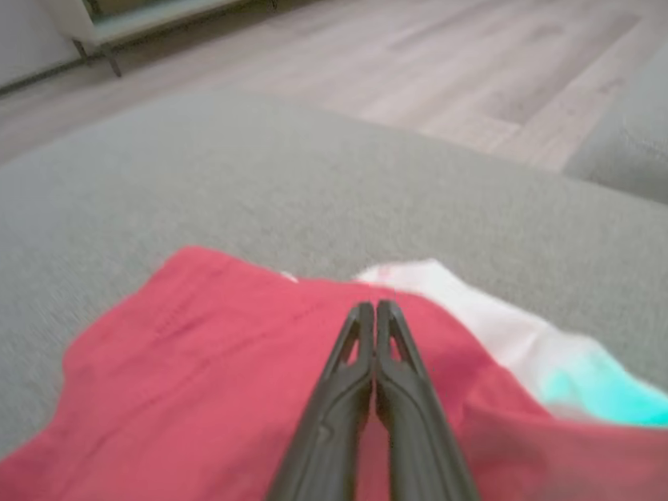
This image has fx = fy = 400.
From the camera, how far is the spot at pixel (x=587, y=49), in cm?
approximately 135.3cm
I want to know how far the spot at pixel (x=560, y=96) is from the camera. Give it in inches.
approximately 43.9in
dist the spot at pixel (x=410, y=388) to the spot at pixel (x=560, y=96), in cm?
approximately 131.3cm
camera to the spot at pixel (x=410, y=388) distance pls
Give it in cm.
approximately 7.2cm
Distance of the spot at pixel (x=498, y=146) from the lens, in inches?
approximately 37.7in
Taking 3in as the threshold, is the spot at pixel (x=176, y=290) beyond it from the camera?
yes
